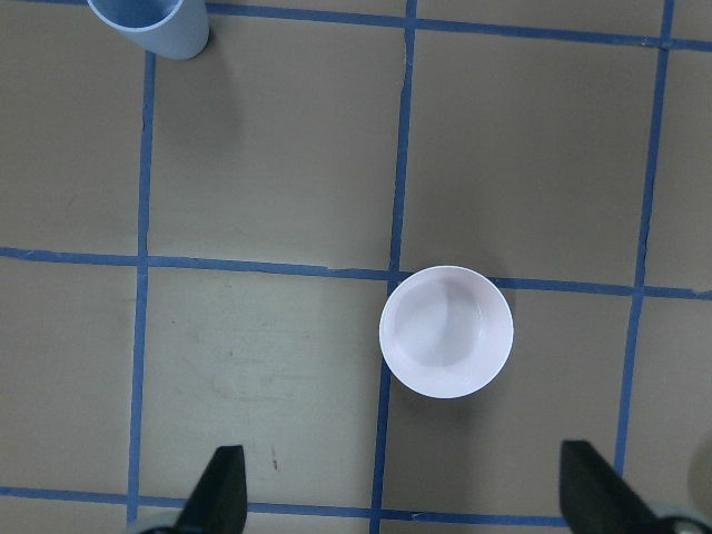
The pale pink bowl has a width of 11.9 cm.
